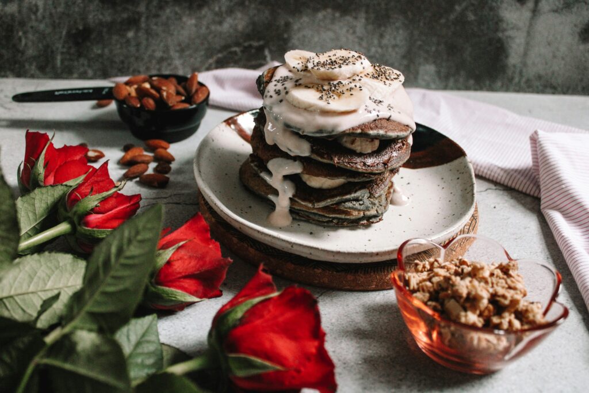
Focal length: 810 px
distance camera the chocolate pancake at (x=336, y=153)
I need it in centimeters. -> 61.9
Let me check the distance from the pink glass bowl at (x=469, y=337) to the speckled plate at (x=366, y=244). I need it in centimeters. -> 14.6
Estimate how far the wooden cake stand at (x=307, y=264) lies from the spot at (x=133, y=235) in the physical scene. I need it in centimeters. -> 18.9
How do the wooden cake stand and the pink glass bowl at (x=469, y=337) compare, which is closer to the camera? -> pink glass bowl
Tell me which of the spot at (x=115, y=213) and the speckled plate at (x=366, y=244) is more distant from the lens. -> speckled plate at (x=366, y=244)
